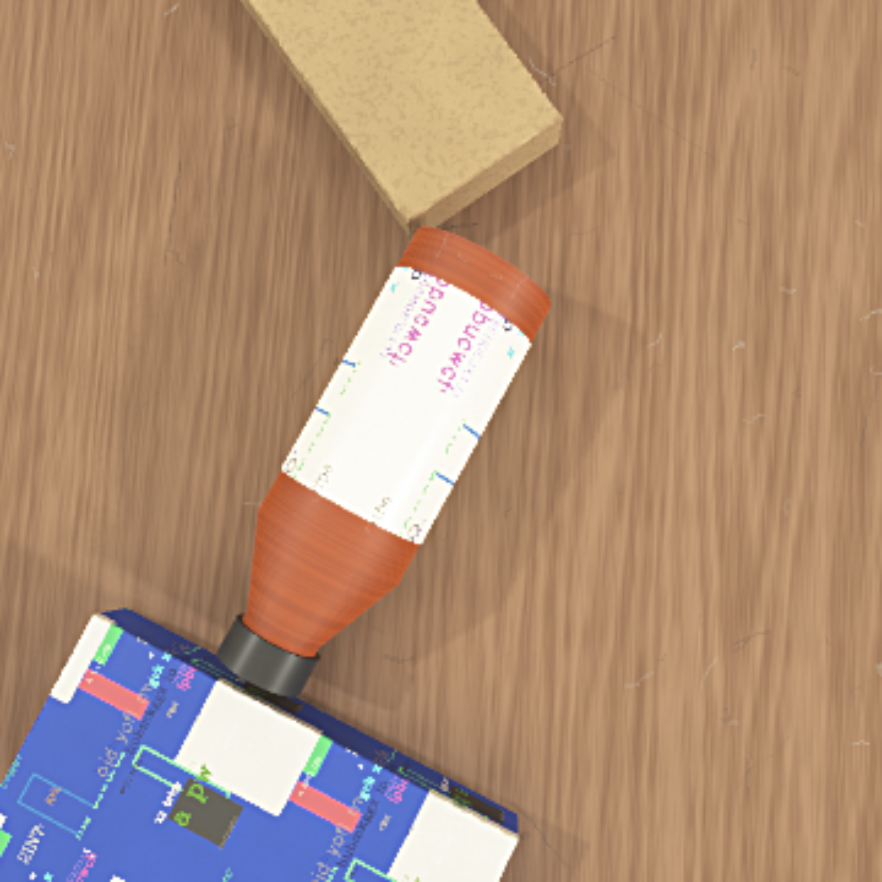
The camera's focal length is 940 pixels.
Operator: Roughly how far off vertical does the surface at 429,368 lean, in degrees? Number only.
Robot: 81
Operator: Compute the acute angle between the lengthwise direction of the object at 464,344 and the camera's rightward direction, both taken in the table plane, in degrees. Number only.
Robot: 61
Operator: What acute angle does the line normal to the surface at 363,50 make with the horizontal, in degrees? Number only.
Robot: 90
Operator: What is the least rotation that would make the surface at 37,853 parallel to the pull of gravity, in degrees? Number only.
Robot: 90
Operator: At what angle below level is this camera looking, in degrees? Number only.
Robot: 83
